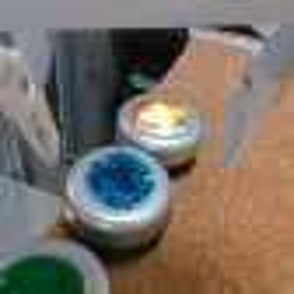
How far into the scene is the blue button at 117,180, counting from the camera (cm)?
22.5
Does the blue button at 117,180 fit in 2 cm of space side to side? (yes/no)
No
